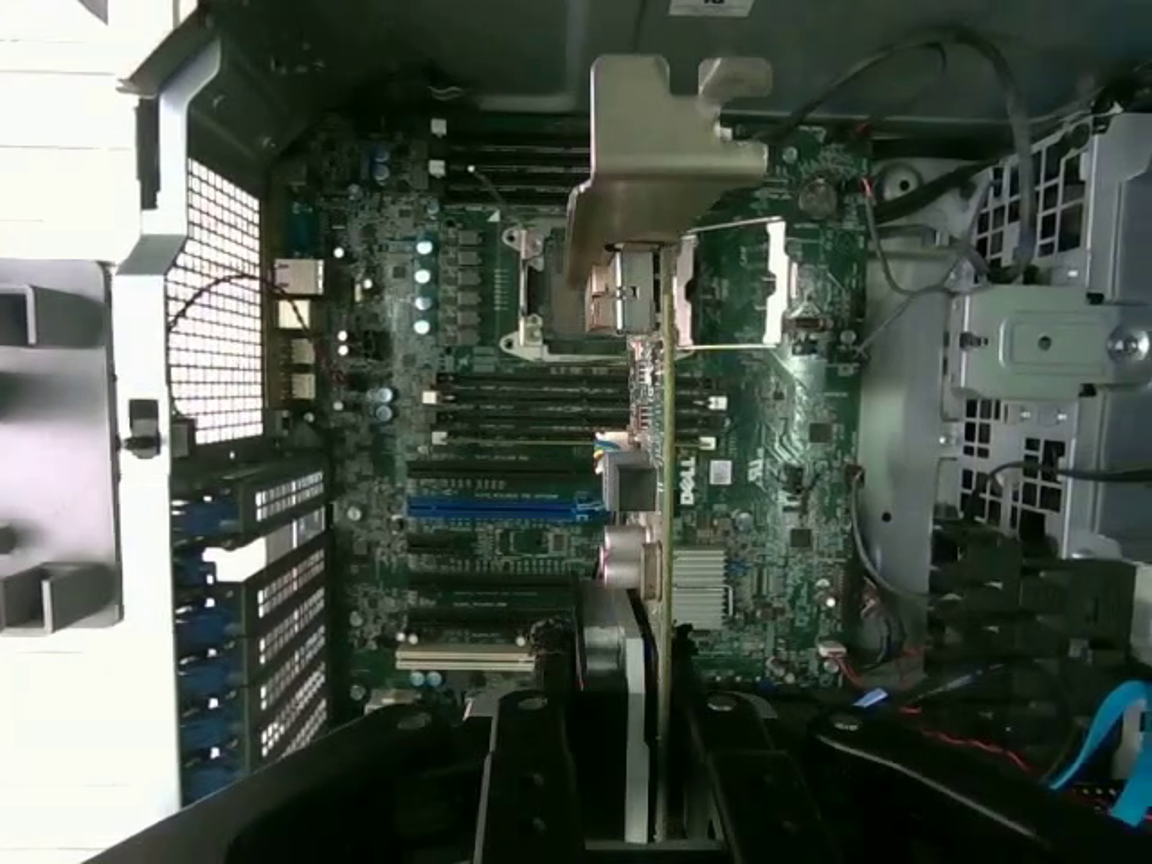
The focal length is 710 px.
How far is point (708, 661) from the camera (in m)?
0.39
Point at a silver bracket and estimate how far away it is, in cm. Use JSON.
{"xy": [666, 157], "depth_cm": 9.7}
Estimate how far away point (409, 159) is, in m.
0.37
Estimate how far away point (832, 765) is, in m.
0.10
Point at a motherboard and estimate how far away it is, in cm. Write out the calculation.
Position in the image: (470, 387)
Edge pixels: (297, 411), (855, 411)
Size in pixels = 855 - 297 = 558 px
True size ≈ 29.7 cm
Depth = focal length * true size / size in pixels = 710 * 29.7 / 558 = 37.8 cm
